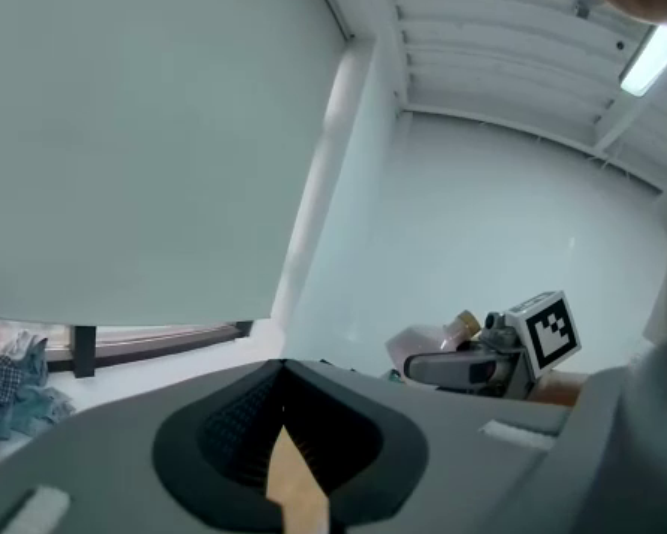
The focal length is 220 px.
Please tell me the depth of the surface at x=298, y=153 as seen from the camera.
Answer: 1.08 meters.
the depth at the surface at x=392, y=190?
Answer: 2.09 meters.
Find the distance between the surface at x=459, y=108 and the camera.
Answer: 1.81 meters.
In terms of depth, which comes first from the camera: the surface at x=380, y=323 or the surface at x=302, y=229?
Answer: The surface at x=302, y=229.
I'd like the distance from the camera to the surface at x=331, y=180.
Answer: 1.21 meters.
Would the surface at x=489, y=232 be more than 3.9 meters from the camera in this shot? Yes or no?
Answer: No.
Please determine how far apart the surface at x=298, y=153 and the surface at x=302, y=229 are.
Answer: 0.42 meters.
